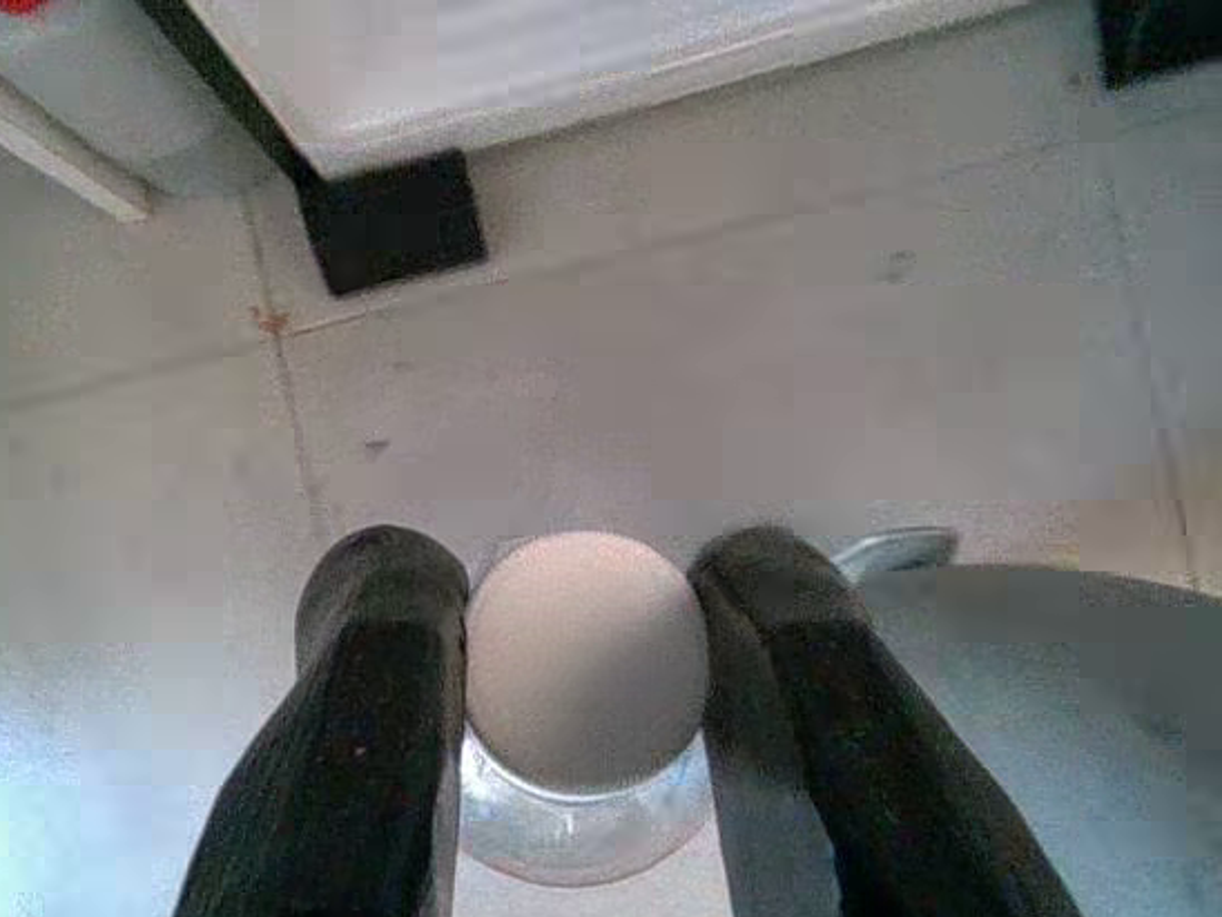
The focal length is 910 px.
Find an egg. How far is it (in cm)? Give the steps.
Location: (585, 659)
Endpoints: (587, 532), (587, 793)
Size in the image = 793 − 532 = 261 px
True size ≈ 2.7 cm
Depth = focal length × true size ÷ size in the image = 910 × 2.7 ÷ 261 = 9.4 cm
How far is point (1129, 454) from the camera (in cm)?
59.8
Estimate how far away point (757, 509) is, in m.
0.60
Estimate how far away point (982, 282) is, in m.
0.59
